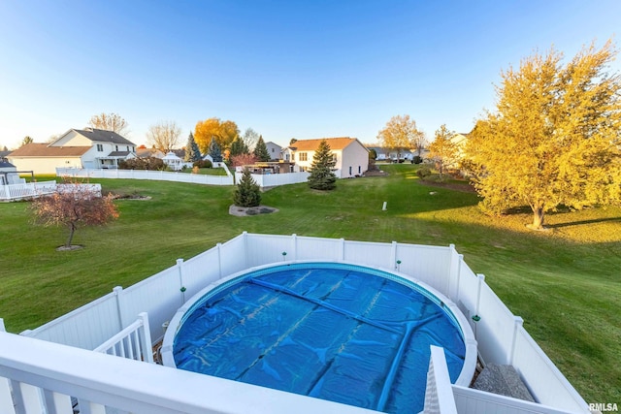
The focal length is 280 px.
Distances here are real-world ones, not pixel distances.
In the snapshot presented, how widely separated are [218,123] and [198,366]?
66.9 meters

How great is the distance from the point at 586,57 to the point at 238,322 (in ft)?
66.9

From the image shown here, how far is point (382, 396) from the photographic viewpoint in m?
4.20

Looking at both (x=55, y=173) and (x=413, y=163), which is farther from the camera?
(x=413, y=163)

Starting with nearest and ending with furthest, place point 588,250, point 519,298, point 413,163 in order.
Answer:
point 519,298 → point 588,250 → point 413,163

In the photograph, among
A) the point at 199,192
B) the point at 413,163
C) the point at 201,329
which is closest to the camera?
the point at 201,329

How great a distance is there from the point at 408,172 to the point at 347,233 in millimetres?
30287

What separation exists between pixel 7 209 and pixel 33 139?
63203 mm

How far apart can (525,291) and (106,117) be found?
6797cm

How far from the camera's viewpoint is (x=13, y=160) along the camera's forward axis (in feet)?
125

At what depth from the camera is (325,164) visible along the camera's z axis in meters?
29.7

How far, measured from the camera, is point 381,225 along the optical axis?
17438mm

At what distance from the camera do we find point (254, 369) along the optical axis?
4672mm

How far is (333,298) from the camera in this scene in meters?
7.00

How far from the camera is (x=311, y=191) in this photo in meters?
27.7

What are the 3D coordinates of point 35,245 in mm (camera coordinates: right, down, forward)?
(-11607, 1638, 12016)

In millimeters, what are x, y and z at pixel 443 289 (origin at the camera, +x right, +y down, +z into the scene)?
(3924, 2426, 8375)

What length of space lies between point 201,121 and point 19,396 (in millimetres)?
71552

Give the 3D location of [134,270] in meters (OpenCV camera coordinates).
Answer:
(-5.45, 1.98, 8.80)

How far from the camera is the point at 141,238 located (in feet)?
44.2

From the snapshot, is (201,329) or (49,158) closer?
(201,329)

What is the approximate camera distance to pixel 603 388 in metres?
4.34

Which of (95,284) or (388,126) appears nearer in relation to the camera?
(95,284)
